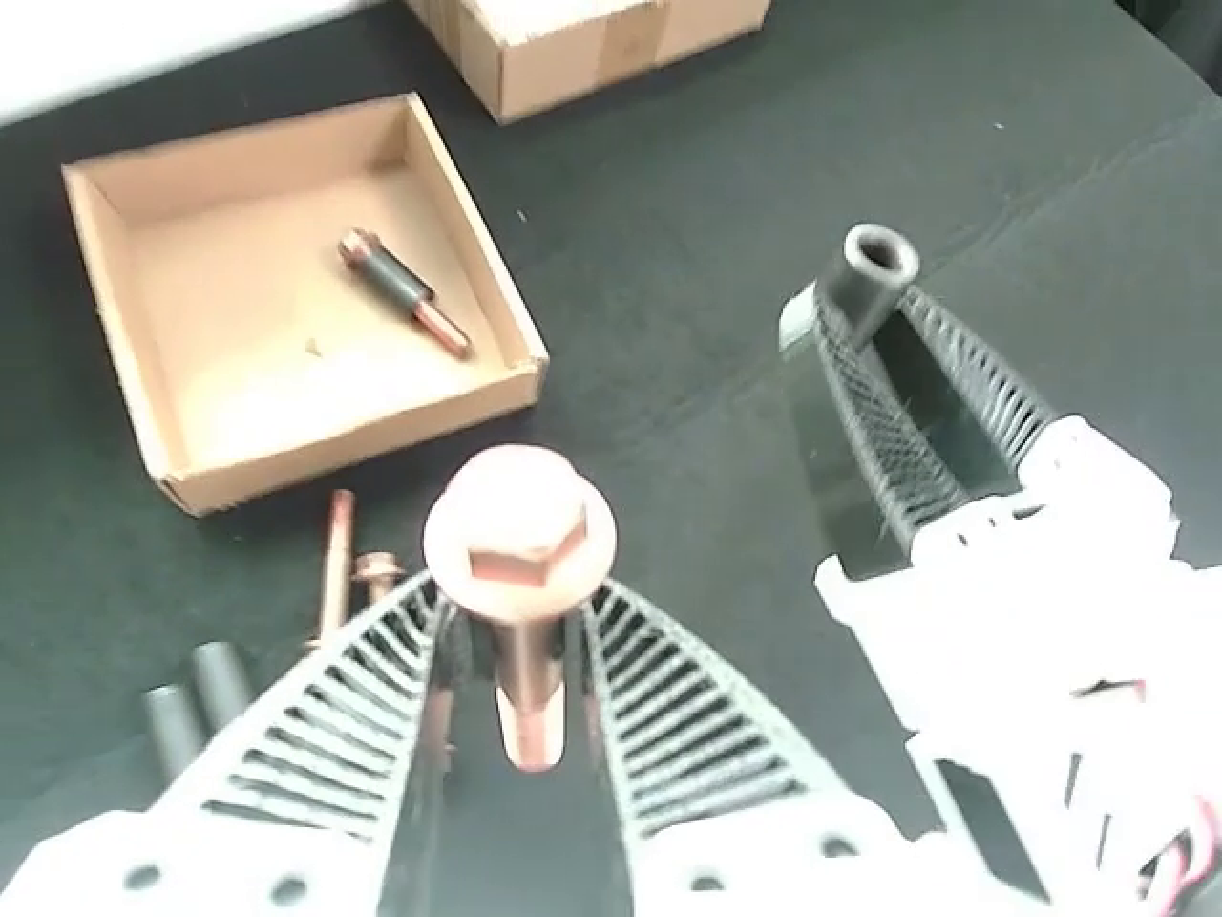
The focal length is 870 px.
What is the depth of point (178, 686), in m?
0.335
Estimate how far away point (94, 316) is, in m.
0.398
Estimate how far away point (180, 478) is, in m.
0.334
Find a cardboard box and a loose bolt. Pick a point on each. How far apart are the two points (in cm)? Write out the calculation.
Cardboard box: pixel (117, 287), depth ≈ 36.8 cm
Loose bolt: pixel (337, 574), depth ≈ 35.7 cm
Offset in the image plane ≈ 15.3 cm
Depth offset = 36.8 − 35.7 = 1.1 cm
Distance = √(offset in the image plane² + depth offset²) = √(15.3² + 1.1²) = 15.3 cm
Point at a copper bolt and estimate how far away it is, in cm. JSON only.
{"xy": [518, 539], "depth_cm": 9.9}
